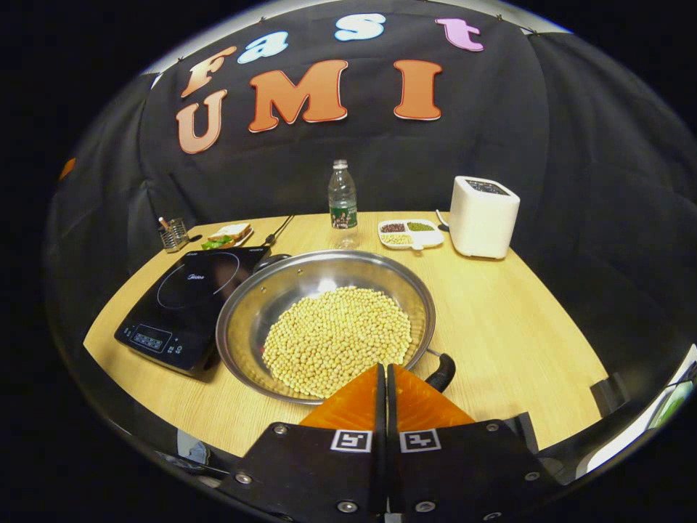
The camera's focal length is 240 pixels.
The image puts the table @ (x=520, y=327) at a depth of 267 millimetres.
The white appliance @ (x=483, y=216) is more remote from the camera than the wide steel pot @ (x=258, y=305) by 78 millimetres.
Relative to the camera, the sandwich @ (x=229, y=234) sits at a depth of 607 millimetres.
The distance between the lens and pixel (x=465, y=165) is 695 millimetres.
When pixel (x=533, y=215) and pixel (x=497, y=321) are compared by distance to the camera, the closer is pixel (x=497, y=321).
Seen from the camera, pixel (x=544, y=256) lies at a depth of 654 millimetres.
